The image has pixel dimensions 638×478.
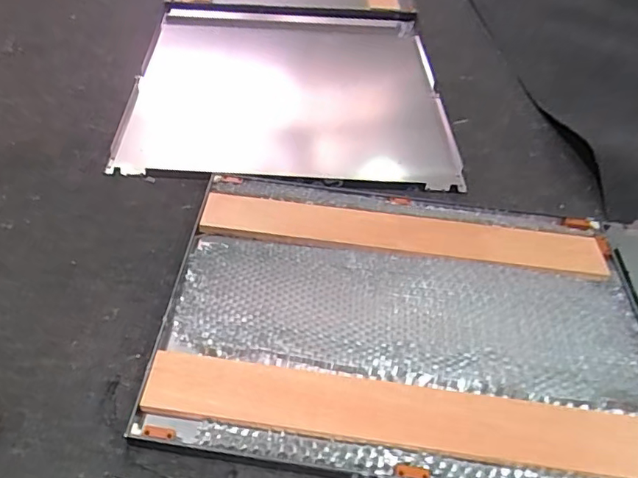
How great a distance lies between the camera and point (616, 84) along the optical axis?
3.572 ft

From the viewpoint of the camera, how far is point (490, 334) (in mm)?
645

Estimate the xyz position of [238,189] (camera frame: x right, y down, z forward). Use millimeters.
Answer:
(-118, -72, 763)

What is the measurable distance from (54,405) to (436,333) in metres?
0.432

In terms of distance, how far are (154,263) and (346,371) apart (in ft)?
0.929

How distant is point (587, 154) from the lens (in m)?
0.876

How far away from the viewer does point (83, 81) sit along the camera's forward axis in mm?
951

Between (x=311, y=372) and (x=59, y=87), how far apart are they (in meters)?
0.729

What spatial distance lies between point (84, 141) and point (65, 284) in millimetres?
292

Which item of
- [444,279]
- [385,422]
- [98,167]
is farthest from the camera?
[98,167]

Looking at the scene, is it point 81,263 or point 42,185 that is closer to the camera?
point 81,263

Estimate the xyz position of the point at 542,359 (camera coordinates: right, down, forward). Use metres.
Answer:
(0.250, 0.137, 0.629)

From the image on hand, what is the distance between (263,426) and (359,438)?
0.318 ft

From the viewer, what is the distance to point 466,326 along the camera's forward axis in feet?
2.129

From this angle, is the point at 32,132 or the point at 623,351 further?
the point at 32,132

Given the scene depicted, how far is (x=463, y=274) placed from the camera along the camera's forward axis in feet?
2.309

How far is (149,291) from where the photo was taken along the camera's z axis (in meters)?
0.643

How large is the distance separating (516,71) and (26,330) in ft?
3.548

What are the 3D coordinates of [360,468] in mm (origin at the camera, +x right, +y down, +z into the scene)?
(39, 223, 518)

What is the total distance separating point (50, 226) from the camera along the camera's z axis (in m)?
0.703

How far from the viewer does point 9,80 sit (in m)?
0.936

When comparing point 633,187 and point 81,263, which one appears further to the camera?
point 633,187

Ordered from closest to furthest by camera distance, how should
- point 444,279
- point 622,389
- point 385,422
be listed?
1. point 385,422
2. point 622,389
3. point 444,279
